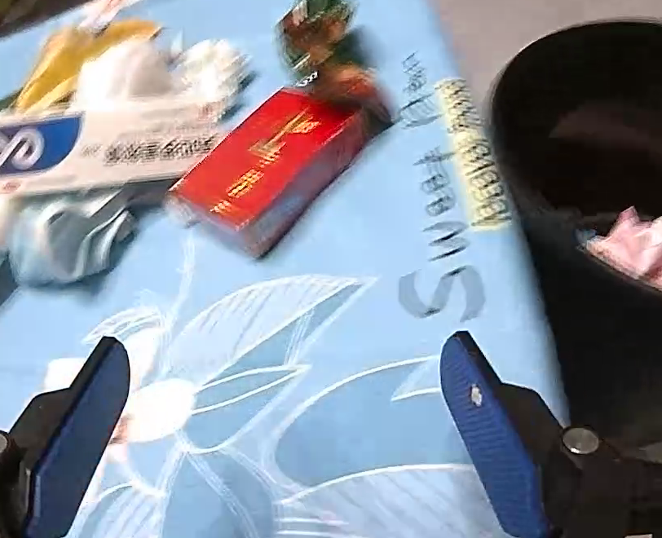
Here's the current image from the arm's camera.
Query: Please report the distance between the lens and pixel column 85, row 116. Answer in cm.
Result: roughly 23.4 cm
Query: Do you think the green wrapper or pixel column 429, row 353 is closer to the camera?
Result: pixel column 429, row 353
Query: Give a pixel on the red box, and its distance along the optical axis in cm.
Result: column 273, row 167, 23.0 cm
Query: What's the range from the camera to pixel column 231, row 427? Answer in cm.
Result: roughly 18.6 cm
